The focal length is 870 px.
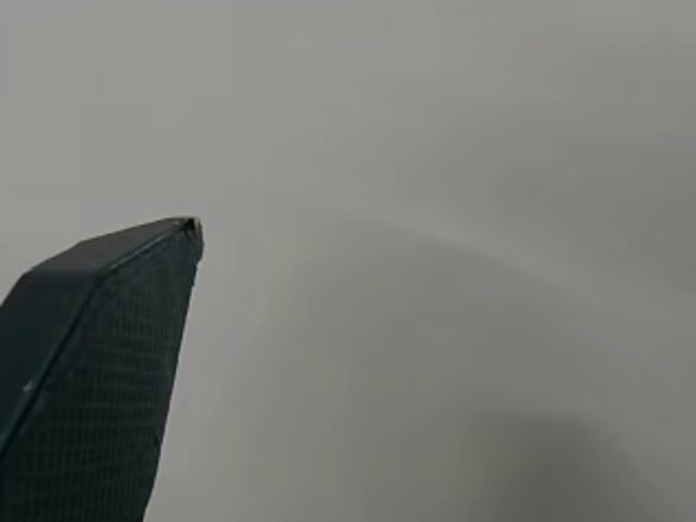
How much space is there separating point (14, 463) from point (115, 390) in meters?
0.016

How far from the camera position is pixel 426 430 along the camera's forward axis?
0.125 meters

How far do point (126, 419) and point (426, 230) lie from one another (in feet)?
0.268

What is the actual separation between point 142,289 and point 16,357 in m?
0.019

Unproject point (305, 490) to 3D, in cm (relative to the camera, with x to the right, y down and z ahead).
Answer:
(-0.5, 3.0, 11.9)

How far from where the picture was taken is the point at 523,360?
0.426 feet

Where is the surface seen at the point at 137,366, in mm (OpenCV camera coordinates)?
(-19, 10, 84)

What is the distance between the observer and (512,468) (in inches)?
4.65

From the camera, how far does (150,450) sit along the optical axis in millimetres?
88

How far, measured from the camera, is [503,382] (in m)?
0.128

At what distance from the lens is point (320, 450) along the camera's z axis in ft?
0.405

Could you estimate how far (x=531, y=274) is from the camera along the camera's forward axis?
141 millimetres

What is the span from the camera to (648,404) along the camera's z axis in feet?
0.393

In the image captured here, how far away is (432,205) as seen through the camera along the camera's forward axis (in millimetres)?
157

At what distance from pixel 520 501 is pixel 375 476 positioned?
0.065ft

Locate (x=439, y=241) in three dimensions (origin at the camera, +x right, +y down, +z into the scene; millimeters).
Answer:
(16, -4, 150)
